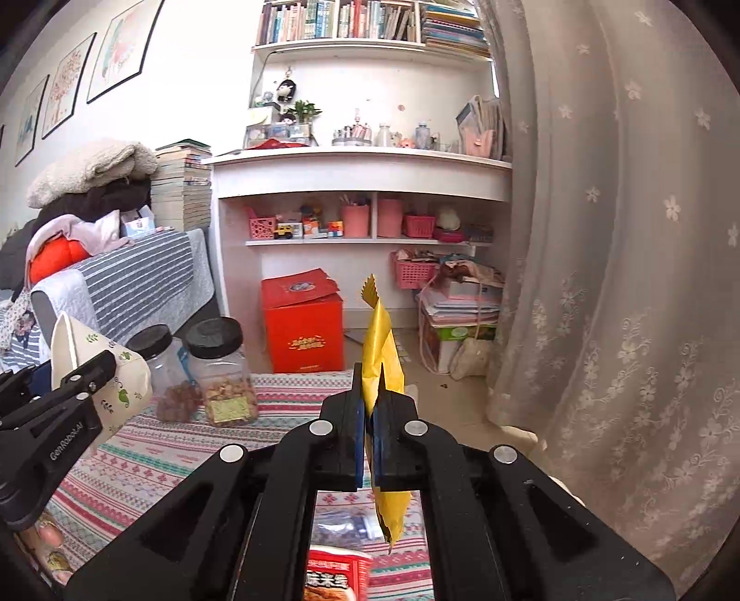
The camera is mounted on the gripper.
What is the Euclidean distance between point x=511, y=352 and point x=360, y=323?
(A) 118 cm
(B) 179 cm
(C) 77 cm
(C) 77 cm
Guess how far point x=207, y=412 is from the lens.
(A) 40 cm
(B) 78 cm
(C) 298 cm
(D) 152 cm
(A) 40 cm
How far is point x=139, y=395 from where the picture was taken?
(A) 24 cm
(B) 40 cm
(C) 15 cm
(C) 15 cm
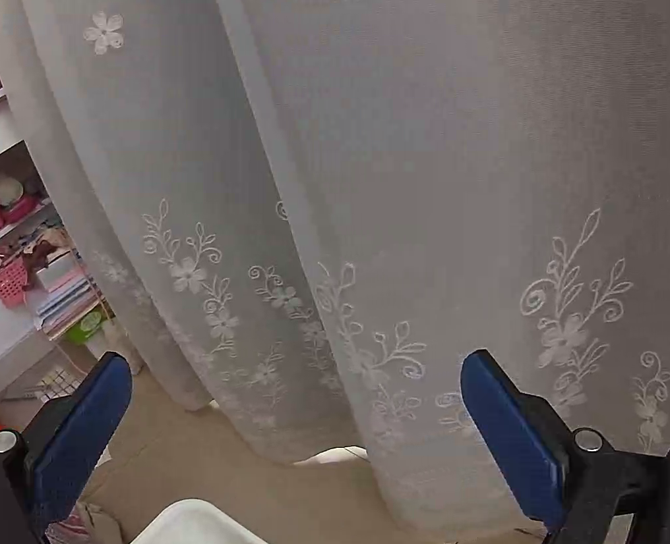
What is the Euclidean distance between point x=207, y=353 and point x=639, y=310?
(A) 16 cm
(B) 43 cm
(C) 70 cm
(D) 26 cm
(B) 43 cm
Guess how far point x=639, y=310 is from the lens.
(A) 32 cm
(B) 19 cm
(B) 19 cm
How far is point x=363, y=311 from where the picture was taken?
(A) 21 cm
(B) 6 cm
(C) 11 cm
(A) 21 cm
